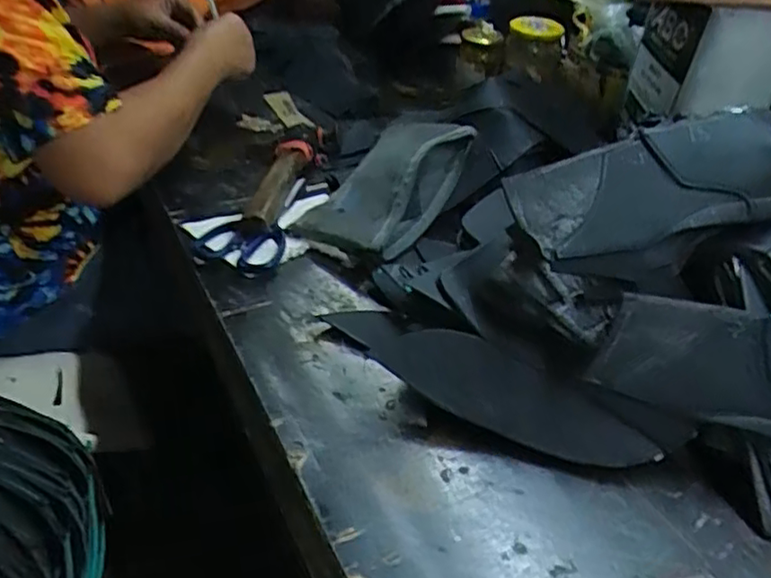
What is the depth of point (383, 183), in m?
0.666
